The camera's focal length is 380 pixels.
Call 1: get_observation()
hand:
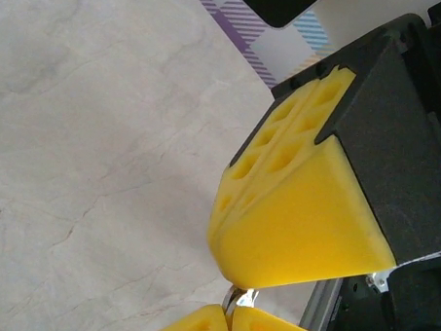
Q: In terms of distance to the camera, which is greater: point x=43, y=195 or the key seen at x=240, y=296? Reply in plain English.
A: Of point x=43, y=195 and the key seen at x=240, y=296, the more remote from the camera is point x=43, y=195.
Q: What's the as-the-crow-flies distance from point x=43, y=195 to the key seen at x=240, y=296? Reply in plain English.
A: As the crow flies, point x=43, y=195 to the key seen at x=240, y=296 is 0.267 metres.
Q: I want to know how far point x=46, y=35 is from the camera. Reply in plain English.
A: Point x=46, y=35 has a depth from the camera of 0.402 metres.
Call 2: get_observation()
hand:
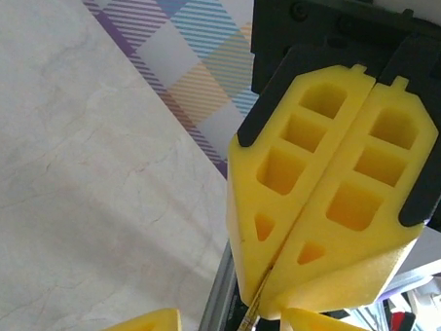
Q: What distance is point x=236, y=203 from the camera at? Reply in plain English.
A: The range from the camera to point x=236, y=203 is 0.091 metres.
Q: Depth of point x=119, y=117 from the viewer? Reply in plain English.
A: The camera's distance to point x=119, y=117 comes out to 0.535 metres.
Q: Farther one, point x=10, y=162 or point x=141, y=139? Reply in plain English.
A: Comparing how far point x=10, y=162 and point x=141, y=139 are from the camera, the farther is point x=141, y=139.
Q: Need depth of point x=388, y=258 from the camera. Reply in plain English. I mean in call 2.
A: In camera coordinates, point x=388, y=258 has a depth of 0.082 metres.
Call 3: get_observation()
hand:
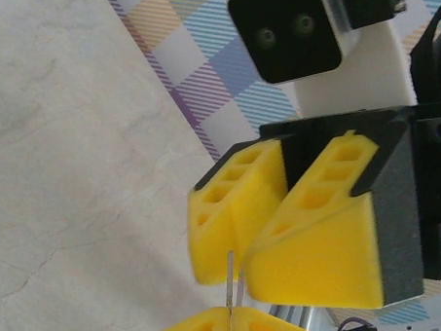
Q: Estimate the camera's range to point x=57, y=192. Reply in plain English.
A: The depth of point x=57, y=192 is 0.380 metres.
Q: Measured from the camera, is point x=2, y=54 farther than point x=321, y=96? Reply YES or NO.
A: YES
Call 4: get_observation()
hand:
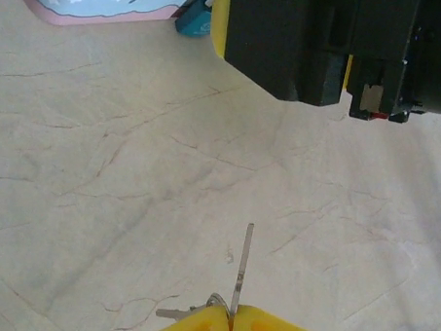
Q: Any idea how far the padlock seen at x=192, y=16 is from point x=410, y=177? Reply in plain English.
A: The distance of the padlock seen at x=192, y=16 from point x=410, y=177 is about 0.267 metres.
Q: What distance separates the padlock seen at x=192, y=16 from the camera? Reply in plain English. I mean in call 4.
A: Seen from the camera, the padlock seen at x=192, y=16 lies at a depth of 0.201 metres.
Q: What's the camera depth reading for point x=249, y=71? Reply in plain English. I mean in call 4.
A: Seen from the camera, point x=249, y=71 lies at a depth of 0.155 metres.
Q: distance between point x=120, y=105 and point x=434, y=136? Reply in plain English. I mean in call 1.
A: The distance from point x=120, y=105 to point x=434, y=136 is 0.365 metres.
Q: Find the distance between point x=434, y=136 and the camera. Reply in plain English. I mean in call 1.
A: Measured from the camera, point x=434, y=136 is 0.098 metres away.
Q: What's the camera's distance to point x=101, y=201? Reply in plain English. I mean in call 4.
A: The distance from the camera to point x=101, y=201 is 0.166 metres.
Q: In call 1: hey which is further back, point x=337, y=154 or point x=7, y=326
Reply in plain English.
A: Checking point x=337, y=154 against point x=7, y=326, the farther from the camera turns out to be point x=7, y=326.
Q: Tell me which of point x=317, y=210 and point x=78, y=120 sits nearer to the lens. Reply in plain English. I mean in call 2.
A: Between point x=78, y=120 and point x=317, y=210, the nearer to the camera turns out to be point x=317, y=210.
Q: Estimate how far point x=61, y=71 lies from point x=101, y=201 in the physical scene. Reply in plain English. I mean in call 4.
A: The estimated distance from point x=61, y=71 to point x=101, y=201 is 0.058 metres.
